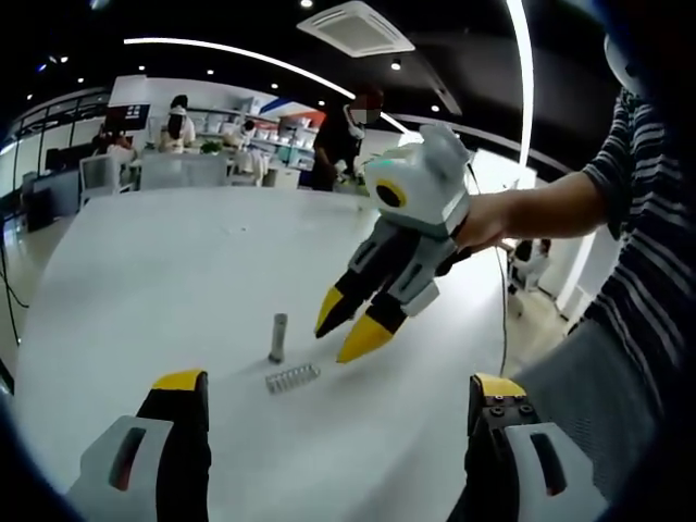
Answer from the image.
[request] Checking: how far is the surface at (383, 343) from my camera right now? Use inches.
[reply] About 7.0 in from the camera.
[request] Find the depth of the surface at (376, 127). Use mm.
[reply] Roughly 5439 mm from the viewpoint.
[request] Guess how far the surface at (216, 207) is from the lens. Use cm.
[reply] 63.3 cm or so.
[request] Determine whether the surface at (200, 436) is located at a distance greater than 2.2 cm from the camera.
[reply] Yes
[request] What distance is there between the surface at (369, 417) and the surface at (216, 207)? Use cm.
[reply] 70.7 cm or so.
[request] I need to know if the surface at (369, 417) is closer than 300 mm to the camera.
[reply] Yes
